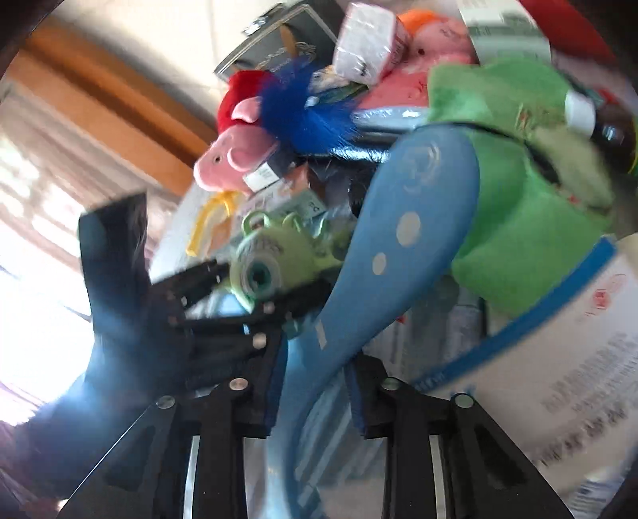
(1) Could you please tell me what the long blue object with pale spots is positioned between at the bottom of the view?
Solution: It is between the black jaws of the gripper.
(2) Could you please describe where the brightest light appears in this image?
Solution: The brightest light comes from the left side, where the image is washed out.
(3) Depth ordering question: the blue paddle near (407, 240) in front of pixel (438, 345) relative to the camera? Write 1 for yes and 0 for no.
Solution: 1
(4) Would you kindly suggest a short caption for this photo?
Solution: Robot gripper above a cluttered pile of toys and packages
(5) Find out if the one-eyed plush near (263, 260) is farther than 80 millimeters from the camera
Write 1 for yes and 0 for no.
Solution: 1
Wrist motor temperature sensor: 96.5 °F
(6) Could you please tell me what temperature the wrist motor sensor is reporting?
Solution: The wrist motor temperature sensor reports 96.5 °F.
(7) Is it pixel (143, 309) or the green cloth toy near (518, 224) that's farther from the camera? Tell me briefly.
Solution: Looks like pixel (143, 309).
